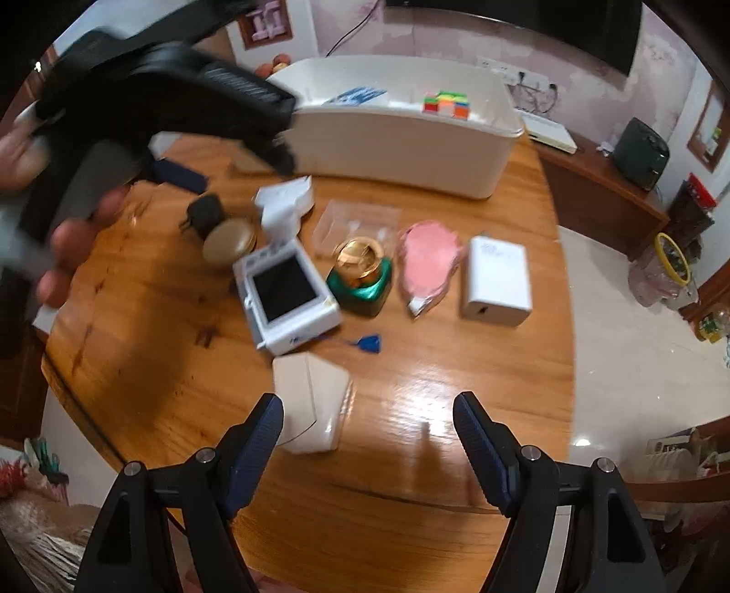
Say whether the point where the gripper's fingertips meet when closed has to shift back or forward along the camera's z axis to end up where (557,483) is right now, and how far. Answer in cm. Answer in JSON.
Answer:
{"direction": "back", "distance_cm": 7.1}

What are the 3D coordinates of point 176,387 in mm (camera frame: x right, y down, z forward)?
(-149, 50, 176)

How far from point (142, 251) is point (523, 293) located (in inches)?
14.98

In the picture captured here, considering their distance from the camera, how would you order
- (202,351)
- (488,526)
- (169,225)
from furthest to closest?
(169,225) → (202,351) → (488,526)

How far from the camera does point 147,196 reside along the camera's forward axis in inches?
11.58

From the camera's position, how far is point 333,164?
23.8 centimetres

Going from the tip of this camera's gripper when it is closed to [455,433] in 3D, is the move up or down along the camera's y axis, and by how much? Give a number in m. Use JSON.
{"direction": "down", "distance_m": 0.031}

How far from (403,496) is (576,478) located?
107 millimetres

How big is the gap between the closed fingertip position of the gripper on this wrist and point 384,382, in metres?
0.044

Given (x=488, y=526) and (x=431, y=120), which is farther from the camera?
(x=431, y=120)

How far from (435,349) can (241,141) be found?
17.1 centimetres

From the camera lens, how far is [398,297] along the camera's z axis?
0.644 ft

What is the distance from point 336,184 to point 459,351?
0.636ft

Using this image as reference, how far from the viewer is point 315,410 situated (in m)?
0.144

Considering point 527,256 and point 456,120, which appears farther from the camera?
point 527,256

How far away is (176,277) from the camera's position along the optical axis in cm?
22.0

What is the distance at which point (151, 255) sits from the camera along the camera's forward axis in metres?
0.238

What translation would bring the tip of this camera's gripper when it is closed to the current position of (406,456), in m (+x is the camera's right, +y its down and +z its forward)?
(0.021, 0.043, 0.024)

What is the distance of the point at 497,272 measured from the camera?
17.0 centimetres

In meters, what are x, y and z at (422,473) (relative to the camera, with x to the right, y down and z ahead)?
(0.031, 0.089, 0.148)

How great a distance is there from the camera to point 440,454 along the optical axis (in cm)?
15.2

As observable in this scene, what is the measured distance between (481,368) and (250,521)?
0.601 ft

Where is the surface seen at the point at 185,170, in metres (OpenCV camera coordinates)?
(-0.142, -0.118, 0.160)

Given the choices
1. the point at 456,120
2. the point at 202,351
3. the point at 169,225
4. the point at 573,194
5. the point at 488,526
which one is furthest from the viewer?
the point at 573,194

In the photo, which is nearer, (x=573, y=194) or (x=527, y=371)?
(x=527, y=371)

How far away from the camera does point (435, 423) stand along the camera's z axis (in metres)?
0.160

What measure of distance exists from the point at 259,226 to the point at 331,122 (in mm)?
114
